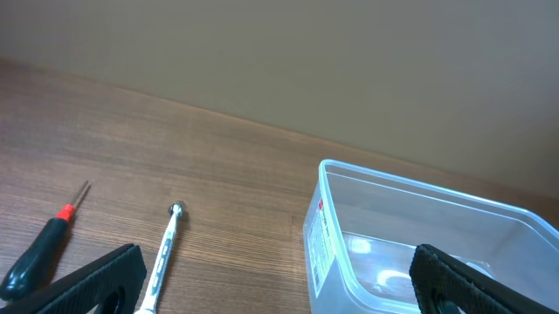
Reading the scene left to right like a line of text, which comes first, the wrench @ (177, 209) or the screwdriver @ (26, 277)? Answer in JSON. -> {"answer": "the screwdriver"}
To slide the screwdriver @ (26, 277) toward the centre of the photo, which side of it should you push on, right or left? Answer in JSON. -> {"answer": "left"}
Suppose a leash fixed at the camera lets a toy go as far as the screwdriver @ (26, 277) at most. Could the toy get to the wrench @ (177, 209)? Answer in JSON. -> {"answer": "no"}
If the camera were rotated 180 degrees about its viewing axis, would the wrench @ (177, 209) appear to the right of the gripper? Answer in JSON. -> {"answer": "yes"}
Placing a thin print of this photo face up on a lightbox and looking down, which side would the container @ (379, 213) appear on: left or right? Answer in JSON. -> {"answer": "right"}
